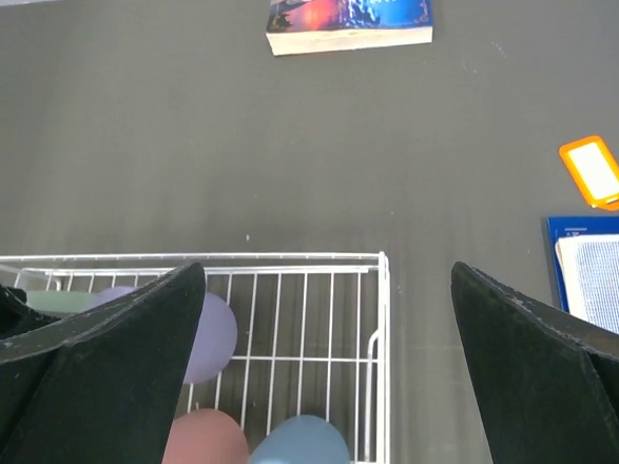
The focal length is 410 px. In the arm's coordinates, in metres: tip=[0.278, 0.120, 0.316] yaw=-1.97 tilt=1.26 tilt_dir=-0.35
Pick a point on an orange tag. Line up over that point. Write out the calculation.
Orange tag: at (603, 185)
Where the gripper would land: (373, 341)
Gap right in the image ≈ 0.253 m
Gap up in the image ≈ 0.159 m
Image right, in the arm's axes = (cos(yaw), sin(yaw)) = (cos(-1.97), sin(-1.97)) = (-0.389, -0.921)
Image up, in the arm's axes = (-sin(yaw), cos(yaw)) = (0.921, -0.389)
Move = gap right * image right + gap up * image up = 0.253 * (-0.389, -0.921) + 0.159 * (0.921, -0.389) = (0.048, -0.295) m
Target = tip + move = (0.278, 0.120) + (0.048, -0.295) = (0.326, -0.175) m
Length of the move = sqrt(0.048^2 + (-0.295)^2) = 0.299 m
Lined up to begin with (within 0.02 m)? 0.299 >= 0.02, so no
